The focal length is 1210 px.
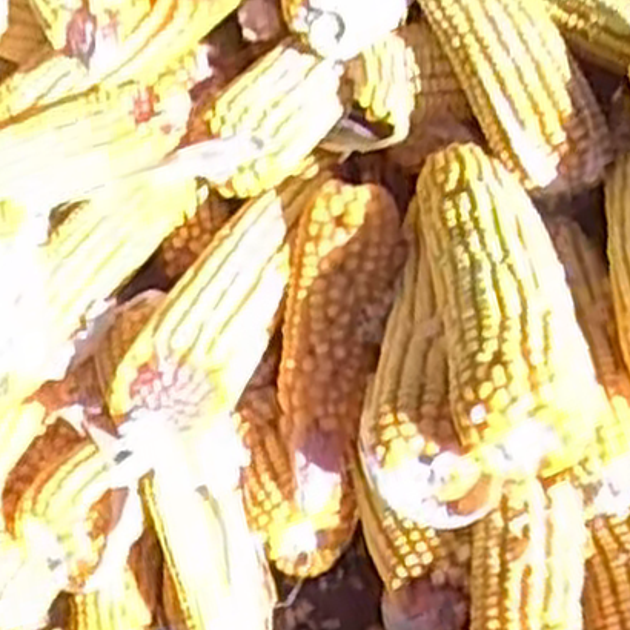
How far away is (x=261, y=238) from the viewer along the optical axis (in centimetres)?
62.1

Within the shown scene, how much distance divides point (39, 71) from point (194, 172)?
0.12 meters

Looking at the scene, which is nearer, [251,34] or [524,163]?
[524,163]

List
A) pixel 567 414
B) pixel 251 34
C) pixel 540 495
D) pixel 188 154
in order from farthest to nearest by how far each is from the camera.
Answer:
1. pixel 251 34
2. pixel 188 154
3. pixel 540 495
4. pixel 567 414

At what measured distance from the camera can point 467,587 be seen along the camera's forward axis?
1.790ft

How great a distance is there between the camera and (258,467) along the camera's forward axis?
24.86 inches

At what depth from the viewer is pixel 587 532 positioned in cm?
56.0

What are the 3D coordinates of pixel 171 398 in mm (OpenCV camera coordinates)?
(-67, 39, 561)

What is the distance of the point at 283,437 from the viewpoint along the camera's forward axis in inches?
23.92

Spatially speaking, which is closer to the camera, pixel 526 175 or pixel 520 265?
pixel 520 265

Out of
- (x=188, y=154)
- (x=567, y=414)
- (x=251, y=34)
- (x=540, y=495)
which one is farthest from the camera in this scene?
(x=251, y=34)

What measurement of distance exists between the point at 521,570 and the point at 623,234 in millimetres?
156

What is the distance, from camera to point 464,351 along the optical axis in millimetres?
490

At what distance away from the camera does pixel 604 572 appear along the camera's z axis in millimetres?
551

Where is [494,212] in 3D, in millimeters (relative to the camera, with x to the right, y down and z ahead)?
(79, -45, 539)

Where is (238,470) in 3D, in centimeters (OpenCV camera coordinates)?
(-3.9, 7.9, 62.2)

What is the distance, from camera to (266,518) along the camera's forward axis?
61.7cm

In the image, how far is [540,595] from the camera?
1.667 feet

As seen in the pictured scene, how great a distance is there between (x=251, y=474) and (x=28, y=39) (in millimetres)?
266

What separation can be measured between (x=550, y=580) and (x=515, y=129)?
209 mm

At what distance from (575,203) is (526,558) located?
19.7 cm

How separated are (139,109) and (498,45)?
179 mm

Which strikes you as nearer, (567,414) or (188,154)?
(567,414)
